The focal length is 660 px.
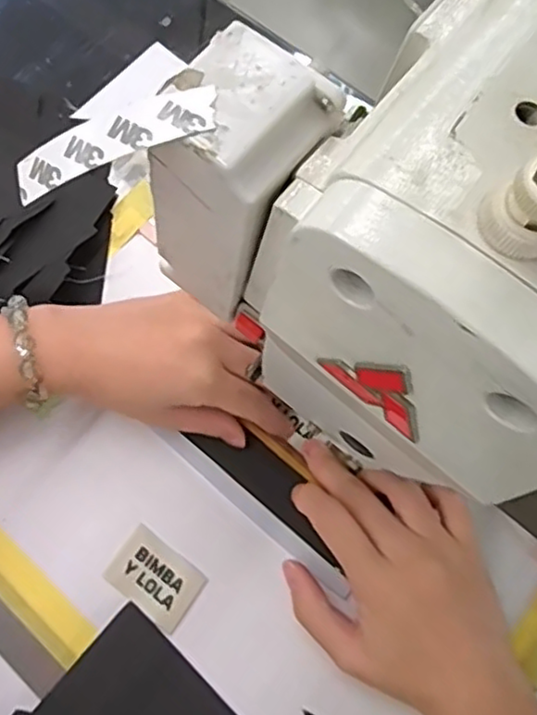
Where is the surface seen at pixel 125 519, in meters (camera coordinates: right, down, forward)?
(-0.083, 0.090, 0.391)

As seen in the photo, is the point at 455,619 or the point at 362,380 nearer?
the point at 362,380

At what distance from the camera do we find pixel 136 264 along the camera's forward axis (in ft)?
1.427

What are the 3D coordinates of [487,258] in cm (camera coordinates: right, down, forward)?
(5.3, -2.6, 17.0)

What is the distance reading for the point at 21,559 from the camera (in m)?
0.381

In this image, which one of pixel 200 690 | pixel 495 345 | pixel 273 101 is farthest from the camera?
pixel 200 690

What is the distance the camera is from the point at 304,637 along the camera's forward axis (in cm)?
38.9

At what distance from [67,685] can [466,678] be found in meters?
0.199

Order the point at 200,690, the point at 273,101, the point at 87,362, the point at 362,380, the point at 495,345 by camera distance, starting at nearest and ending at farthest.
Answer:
the point at 495,345 < the point at 273,101 < the point at 362,380 < the point at 87,362 < the point at 200,690

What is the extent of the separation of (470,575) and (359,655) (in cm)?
6.8

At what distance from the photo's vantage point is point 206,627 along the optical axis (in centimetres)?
38.5

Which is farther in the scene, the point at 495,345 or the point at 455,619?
the point at 455,619

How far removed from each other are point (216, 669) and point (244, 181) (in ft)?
0.959

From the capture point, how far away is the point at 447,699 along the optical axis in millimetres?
358

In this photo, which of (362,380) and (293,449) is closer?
(362,380)

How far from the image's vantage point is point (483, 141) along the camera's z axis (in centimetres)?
17.9

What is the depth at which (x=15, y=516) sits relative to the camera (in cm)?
38.5

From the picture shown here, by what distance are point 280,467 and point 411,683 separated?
0.118m

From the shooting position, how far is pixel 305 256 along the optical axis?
0.614 feet

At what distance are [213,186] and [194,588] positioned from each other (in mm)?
265

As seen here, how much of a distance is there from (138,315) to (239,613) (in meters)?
0.172

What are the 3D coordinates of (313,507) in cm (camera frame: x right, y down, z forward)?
(2.2, 7.6, 37.4)

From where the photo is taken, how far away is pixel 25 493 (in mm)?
389
